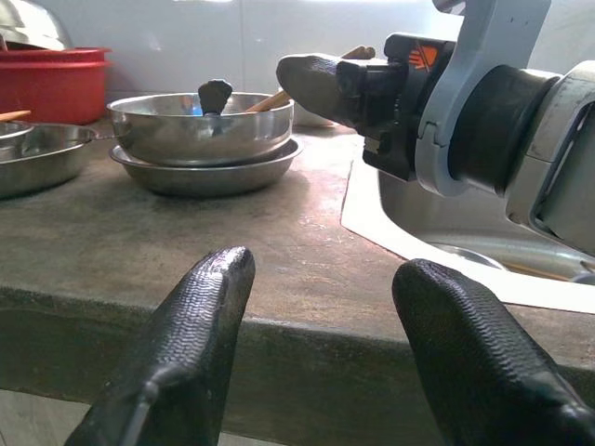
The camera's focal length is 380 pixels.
What is the range offset of the spot at (26, 421) behind the spot at (415, 178)? Answer: 10.7 cm.
How much farther than the spot at (95, 301) is the spot at (120, 245) from the camera? Answer: 4.8 cm.
Depth check: which is nearer the camera, the spot at (291, 426) or the spot at (294, 237)? Answer: The spot at (291, 426).
what depth is the spot at (510, 41) at Answer: 13.3 cm.
